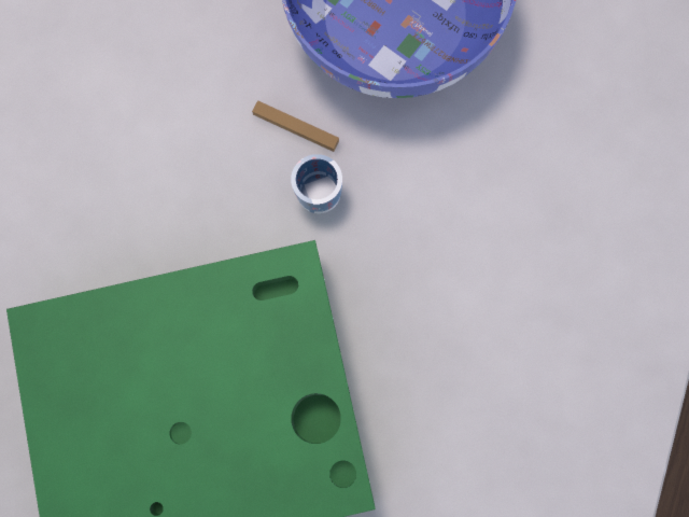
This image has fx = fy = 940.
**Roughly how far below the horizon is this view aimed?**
80°

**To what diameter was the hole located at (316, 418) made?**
1.3 inches

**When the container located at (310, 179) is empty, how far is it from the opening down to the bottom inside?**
1.4 inches

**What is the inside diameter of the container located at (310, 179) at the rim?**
1.2 inches

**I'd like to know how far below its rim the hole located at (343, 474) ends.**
0.3 inches

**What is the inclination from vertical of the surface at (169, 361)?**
90°

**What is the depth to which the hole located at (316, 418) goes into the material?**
0.9 inches

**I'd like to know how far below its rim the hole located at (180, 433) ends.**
0.2 inches

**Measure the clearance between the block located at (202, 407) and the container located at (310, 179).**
1.2 inches

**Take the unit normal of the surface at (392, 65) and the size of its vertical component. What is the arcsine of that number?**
90°

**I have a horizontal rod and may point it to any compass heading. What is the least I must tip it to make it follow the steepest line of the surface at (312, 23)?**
49°

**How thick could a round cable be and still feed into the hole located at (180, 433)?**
0.6 inches

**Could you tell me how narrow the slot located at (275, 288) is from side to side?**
0.5 inches

